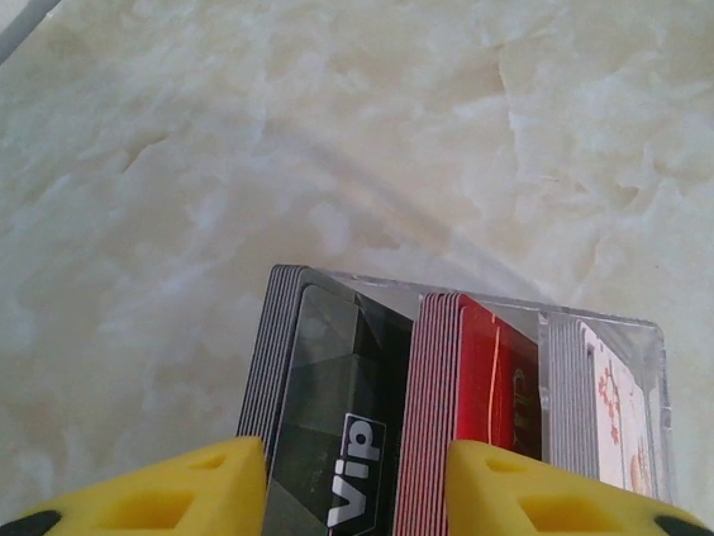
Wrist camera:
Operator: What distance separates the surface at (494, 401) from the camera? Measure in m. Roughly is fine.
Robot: About 0.13 meters from the camera.
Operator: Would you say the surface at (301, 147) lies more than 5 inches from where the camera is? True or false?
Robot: true
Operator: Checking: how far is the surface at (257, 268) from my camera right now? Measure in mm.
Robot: 208 millimeters, roughly.
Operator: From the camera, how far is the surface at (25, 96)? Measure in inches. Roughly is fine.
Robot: The surface at (25, 96) sits about 10 inches away.
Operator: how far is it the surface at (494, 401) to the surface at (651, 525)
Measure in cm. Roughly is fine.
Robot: roughly 7 centimeters
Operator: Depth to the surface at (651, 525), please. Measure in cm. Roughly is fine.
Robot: Roughly 6 centimeters from the viewpoint.
